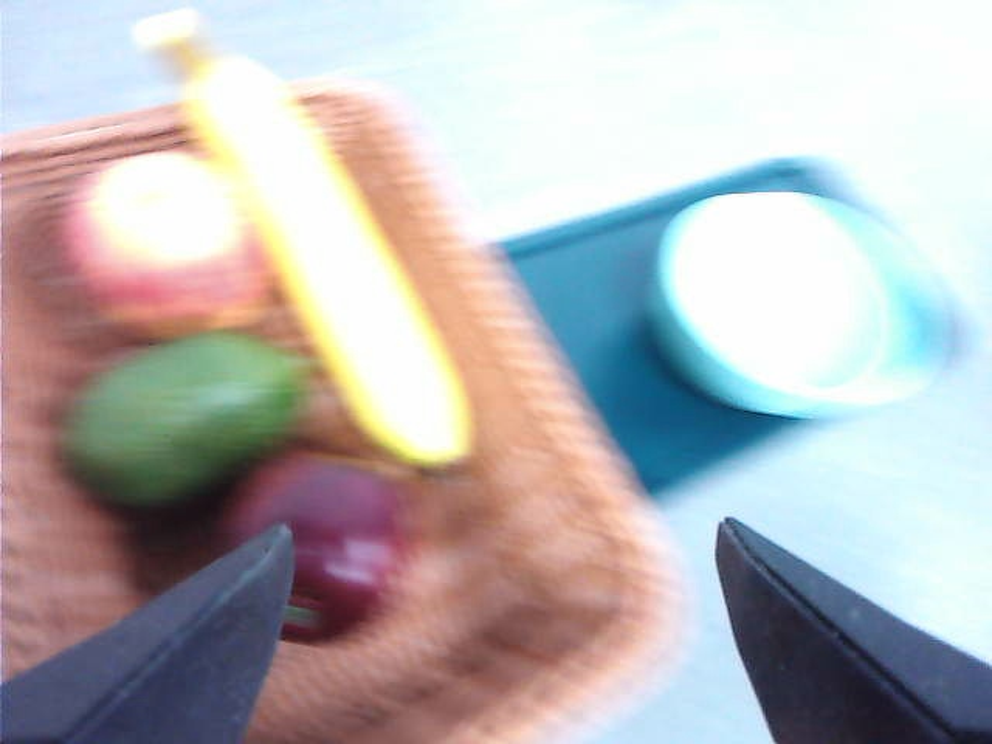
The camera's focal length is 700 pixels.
Is the x-value of the red-yellow apple at (163, 234) larger than that of the banana at (334, 295) in the image?
no
To tow the green oval fruit at (180, 416) toward the nearer side edge of the picture, do you pull it left?
yes
If a scanner swept across the photo starting from its left edge, which would it reach first, the plum at (334, 535) or the red-yellow apple at (163, 234)?
the red-yellow apple
